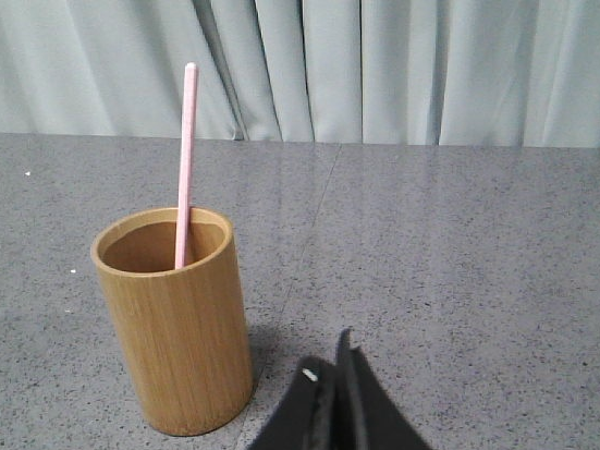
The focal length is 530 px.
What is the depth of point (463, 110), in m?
0.730
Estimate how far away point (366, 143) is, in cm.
77.3
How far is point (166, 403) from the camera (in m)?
0.341
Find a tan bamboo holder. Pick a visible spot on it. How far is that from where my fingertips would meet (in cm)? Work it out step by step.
Where the fingertips would meet: pixel (336, 396), depth ≈ 11.7 cm
Tan bamboo holder: pixel (180, 326), depth ≈ 30.9 cm
Forward = object depth - fingertip depth = 30.9 - 11.7 = 19.2 cm
Right of the fingertips ≈ -8.5 cm
Down from the fingertips ≈ 1.3 cm
Distance = sqrt(forward^2 + right^2 + down^2) = sqrt(19.2^2 + (-8.5)^2 + 1.3^2) = 21.0 cm
